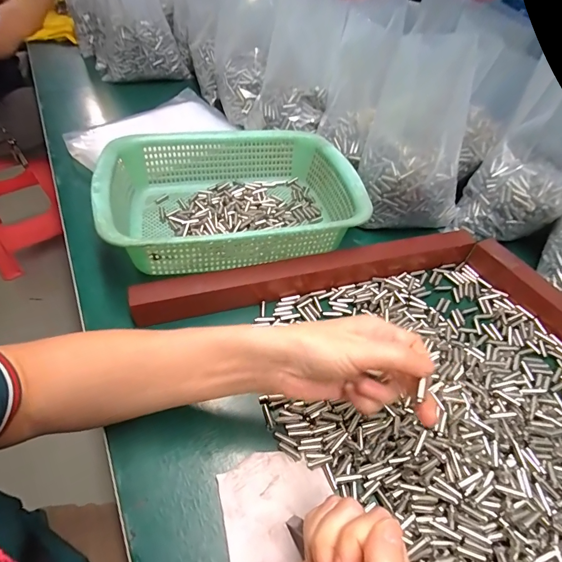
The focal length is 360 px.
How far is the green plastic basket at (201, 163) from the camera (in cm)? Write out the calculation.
Endpoints: (91, 210), (371, 200)
Actual size ≈ 34.6 cm
Size in pixels = √((371 − 91)² + (210 − 200)²) = 280 px
Depth = focal length × actual size ÷ size in pixels = 360 × 34.6 ÷ 280 = 44.5 cm
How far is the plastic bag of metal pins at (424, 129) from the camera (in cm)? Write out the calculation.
Endpoints: (429, 34), (401, 227)
Actual size ≈ 23.5 cm
Size in pixels = √((429 − 401)² + (227 − 34)²) = 195 px
Depth = focal length × actual size ÷ size in pixels = 360 × 23.5 ÷ 195 = 43.4 cm
